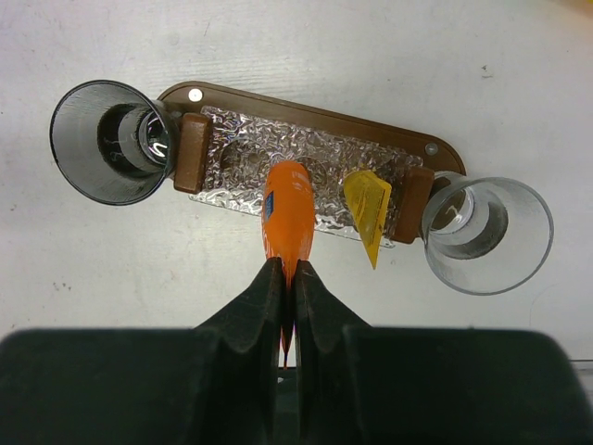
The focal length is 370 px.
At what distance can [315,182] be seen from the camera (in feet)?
0.922

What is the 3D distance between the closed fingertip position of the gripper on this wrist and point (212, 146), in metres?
0.161

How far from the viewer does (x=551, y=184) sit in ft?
1.186

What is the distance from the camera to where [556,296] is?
0.394 m

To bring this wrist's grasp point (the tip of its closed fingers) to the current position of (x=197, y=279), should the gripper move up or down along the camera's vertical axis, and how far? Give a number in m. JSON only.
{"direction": "down", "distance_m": 0.048}

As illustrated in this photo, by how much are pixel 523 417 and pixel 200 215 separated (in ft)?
1.266

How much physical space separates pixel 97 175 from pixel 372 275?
28.4cm

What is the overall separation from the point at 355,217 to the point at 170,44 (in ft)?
0.841

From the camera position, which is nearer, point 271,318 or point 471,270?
point 271,318

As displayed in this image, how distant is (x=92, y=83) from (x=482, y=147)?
0.338 m

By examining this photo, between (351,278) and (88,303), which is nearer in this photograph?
(351,278)

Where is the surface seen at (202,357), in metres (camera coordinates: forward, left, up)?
(0.035, 0.009, -0.013)

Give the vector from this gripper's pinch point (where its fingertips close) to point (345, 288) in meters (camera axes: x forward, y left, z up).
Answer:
(0.259, -0.060, -0.057)

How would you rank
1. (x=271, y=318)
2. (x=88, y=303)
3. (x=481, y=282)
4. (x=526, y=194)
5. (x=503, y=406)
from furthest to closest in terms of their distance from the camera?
(x=88, y=303)
(x=481, y=282)
(x=526, y=194)
(x=271, y=318)
(x=503, y=406)

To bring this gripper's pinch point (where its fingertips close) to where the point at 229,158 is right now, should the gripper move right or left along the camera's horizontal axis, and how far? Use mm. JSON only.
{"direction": "left", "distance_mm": 47}

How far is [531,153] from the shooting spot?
355mm

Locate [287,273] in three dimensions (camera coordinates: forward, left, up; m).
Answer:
(0.142, 0.003, -0.021)

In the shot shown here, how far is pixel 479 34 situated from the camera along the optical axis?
329 millimetres

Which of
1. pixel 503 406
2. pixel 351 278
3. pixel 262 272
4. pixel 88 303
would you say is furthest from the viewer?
pixel 88 303

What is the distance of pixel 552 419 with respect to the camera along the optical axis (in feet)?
0.094

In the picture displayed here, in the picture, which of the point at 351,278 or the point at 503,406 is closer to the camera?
the point at 503,406

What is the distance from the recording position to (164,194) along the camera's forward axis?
0.391 m

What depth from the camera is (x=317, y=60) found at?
1.131 ft

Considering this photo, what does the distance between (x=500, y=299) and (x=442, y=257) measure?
173 millimetres

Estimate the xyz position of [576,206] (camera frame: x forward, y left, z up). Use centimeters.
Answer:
(36.6, -28.7, 1.5)

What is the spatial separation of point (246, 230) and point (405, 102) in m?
0.206

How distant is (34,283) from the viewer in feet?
1.419
